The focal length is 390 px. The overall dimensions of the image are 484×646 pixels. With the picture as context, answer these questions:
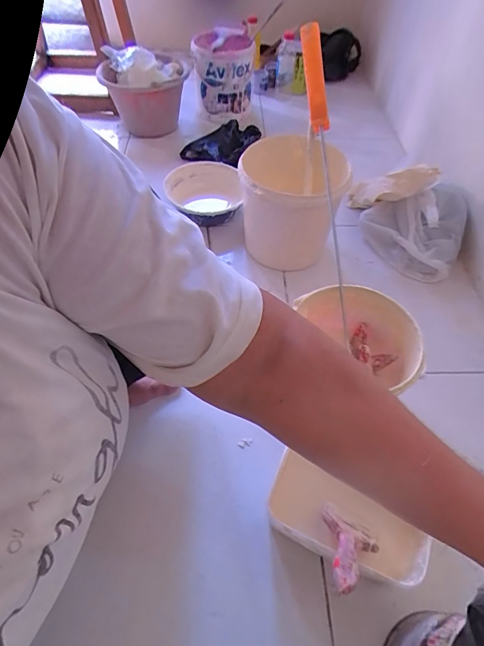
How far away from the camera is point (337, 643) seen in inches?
18.39

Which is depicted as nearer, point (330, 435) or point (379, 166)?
point (330, 435)

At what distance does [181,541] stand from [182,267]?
446 mm

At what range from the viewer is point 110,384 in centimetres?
27.2

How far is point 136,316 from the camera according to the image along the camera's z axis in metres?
0.229

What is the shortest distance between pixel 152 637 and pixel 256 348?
0.419 m

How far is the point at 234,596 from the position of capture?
1.628 feet

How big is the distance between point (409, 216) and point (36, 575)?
80.4 cm

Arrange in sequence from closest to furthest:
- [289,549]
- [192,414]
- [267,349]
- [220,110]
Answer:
1. [267,349]
2. [289,549]
3. [192,414]
4. [220,110]

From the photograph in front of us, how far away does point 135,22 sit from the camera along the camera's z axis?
1.164m

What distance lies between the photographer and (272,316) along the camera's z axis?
0.287 metres

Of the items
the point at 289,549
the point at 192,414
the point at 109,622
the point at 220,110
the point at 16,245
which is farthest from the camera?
the point at 220,110

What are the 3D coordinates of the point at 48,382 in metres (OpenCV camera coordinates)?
(-0.109, 0.034, 0.219)

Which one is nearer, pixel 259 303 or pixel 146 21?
pixel 259 303

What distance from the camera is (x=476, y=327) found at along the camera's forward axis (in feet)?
2.420

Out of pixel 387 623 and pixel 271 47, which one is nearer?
pixel 387 623

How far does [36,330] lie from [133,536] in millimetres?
429

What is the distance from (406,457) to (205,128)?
1.127 metres

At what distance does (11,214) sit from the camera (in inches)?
7.19

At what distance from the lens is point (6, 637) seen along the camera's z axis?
20.9cm

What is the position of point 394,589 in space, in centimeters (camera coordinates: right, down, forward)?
(19.8, 34.6, 50.7)

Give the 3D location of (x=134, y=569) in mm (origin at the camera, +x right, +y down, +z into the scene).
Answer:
(-139, 319, 505)

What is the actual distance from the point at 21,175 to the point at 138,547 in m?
0.500
